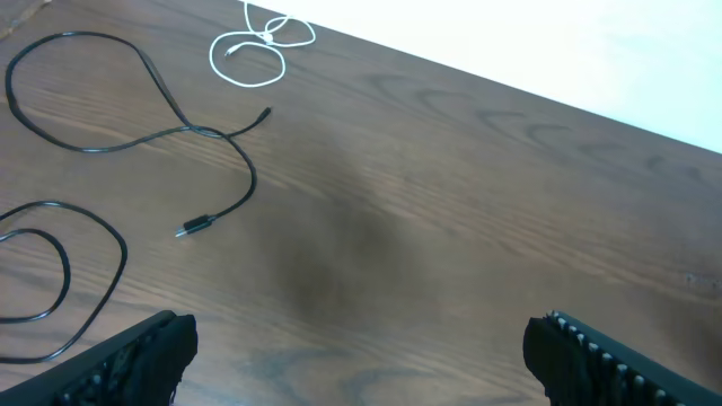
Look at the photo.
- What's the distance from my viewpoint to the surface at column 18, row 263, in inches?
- 15.0 inches
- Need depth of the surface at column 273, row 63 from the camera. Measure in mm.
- 594 millimeters
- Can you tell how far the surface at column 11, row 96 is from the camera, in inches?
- 18.6 inches
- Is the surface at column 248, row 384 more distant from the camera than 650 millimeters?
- no
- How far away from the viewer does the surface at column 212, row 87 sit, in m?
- 0.546 meters
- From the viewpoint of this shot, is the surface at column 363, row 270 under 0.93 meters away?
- yes
